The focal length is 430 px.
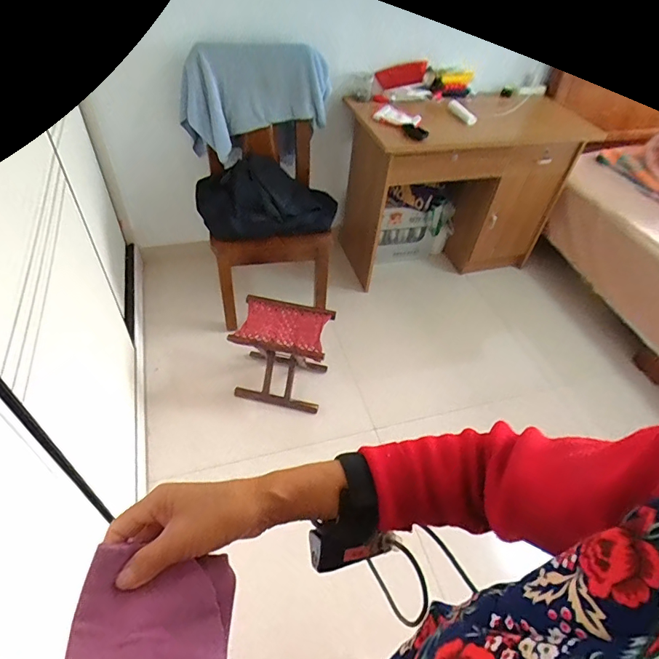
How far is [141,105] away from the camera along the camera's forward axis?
1595mm

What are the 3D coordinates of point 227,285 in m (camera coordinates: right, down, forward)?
(-0.404, -0.174, 1.718)

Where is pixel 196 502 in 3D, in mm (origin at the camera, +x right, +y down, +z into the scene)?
(-102, 132, 331)

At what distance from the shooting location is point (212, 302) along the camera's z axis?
5.826 ft

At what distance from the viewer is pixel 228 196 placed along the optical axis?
1664 mm

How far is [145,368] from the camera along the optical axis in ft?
5.54

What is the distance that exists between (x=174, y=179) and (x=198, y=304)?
519mm

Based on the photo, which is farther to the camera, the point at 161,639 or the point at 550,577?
the point at 161,639

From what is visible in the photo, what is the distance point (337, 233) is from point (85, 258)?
46.94 inches

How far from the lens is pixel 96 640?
30.2 cm

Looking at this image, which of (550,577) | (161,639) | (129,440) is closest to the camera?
(550,577)

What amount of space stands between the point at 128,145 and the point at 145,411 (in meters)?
1.03

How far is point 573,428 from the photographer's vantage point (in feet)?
6.95

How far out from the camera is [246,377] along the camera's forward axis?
1.68m

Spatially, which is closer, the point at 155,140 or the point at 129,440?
the point at 129,440

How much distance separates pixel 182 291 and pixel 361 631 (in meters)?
1.32

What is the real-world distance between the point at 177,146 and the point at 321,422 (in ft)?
3.94

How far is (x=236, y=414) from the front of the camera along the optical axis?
1631 mm

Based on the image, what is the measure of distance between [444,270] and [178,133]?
4.580 feet

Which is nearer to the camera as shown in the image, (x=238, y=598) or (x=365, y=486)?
(x=365, y=486)

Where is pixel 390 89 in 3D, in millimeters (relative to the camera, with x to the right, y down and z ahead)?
(268, -1044, 1893)

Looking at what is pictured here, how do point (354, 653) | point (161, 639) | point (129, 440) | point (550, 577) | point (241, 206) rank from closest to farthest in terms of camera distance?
point (550, 577) < point (161, 639) < point (354, 653) < point (129, 440) < point (241, 206)

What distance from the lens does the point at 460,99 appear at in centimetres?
186.7
